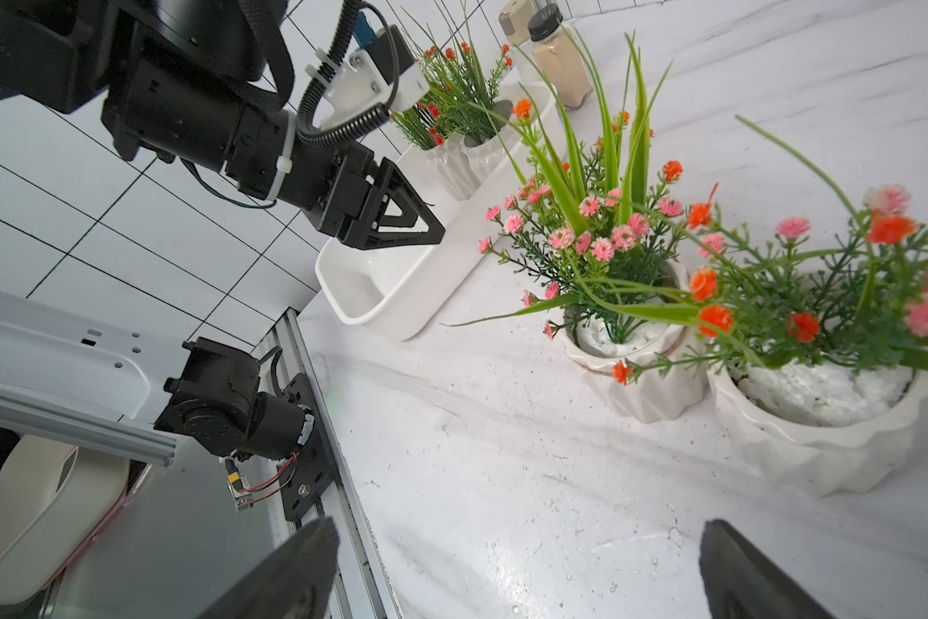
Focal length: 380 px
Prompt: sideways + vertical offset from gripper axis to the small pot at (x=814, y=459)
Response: The alignment correction needed for the small pot at (x=814, y=459) in the gripper frame is 127 mm to the right and 33 mm down.

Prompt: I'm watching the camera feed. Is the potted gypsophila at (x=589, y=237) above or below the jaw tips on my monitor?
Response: In the picture, the potted gypsophila at (x=589, y=237) is above the jaw tips.

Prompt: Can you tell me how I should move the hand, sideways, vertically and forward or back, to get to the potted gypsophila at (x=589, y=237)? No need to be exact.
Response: The end effector reaches the potted gypsophila at (x=589, y=237) with its fingertips after moving 32 mm to the right, 44 mm up and 110 mm forward.

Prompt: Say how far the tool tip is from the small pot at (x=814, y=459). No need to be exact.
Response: From the end effector fingertips to the small pot at (x=814, y=459) it is 144 mm.

